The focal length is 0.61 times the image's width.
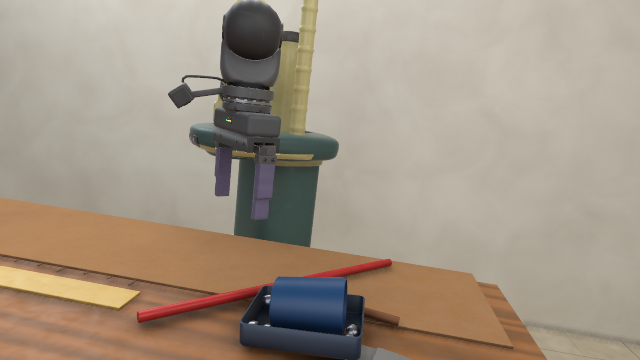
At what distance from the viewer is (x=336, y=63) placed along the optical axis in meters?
2.11

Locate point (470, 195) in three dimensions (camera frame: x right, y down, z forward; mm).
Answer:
(811, 84, 2127)

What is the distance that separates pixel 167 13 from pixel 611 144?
8.001 ft

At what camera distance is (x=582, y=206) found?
2054 mm

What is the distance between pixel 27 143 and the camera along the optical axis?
2.46m

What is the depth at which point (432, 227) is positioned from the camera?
2187 mm

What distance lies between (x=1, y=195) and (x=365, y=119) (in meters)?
2.39

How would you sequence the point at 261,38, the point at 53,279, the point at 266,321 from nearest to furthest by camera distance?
the point at 261,38 < the point at 266,321 < the point at 53,279

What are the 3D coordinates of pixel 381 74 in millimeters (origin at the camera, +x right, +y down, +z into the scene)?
(325, -557, 2085)

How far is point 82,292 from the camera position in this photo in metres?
0.67

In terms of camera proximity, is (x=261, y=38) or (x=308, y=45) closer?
(x=261, y=38)

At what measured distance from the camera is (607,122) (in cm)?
196.8

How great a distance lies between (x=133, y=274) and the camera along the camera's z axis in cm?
74.8

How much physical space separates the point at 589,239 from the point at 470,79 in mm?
1052

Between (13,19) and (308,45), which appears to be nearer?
(308,45)

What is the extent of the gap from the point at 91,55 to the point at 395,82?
1757mm

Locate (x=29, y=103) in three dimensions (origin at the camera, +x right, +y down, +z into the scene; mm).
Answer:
(-1776, -468, 2413)

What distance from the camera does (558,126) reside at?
200.4 centimetres

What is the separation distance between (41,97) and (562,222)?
3072 millimetres

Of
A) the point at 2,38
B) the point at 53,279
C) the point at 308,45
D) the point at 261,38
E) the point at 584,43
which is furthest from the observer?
the point at 2,38

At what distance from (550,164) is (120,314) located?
208.9cm

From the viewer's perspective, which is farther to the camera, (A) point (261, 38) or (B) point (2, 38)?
(B) point (2, 38)

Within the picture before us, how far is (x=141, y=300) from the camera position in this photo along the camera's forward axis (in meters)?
0.67
